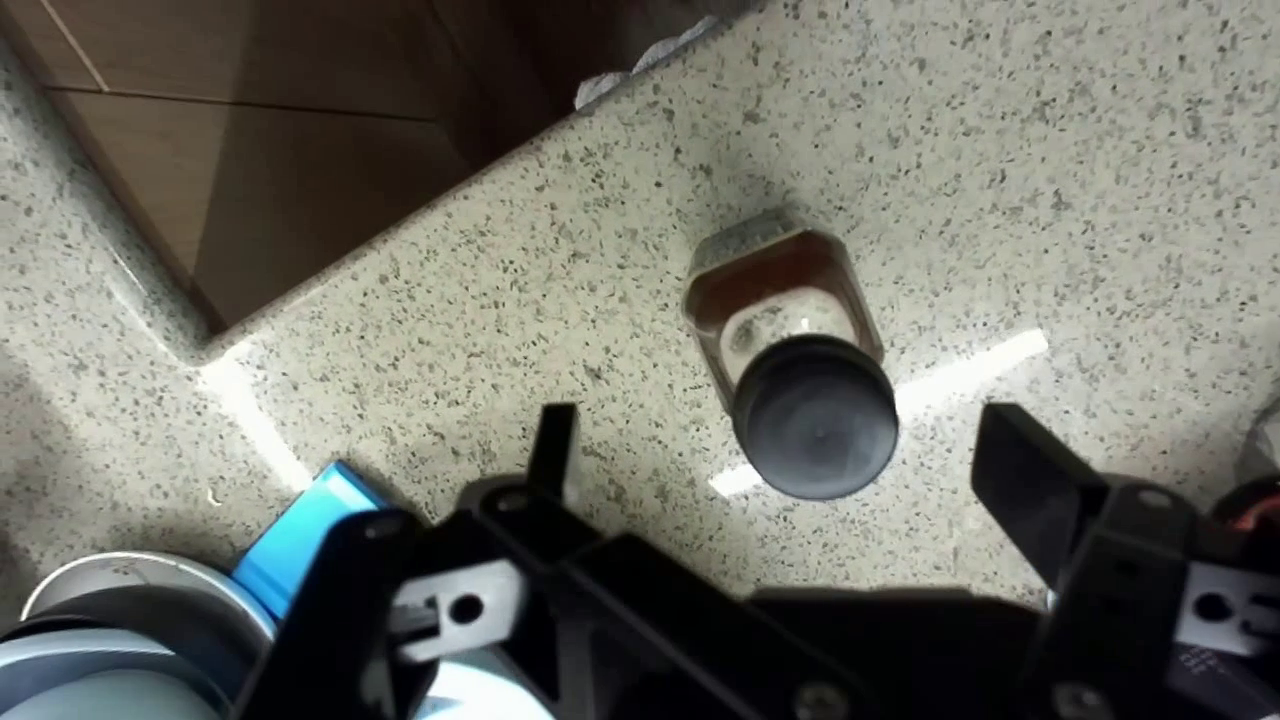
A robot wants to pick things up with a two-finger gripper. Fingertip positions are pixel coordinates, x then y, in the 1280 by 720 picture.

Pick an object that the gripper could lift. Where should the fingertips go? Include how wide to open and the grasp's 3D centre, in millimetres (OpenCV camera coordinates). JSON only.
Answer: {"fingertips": [[699, 428], [912, 349]], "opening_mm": 63, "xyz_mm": [45, 8, 208]}

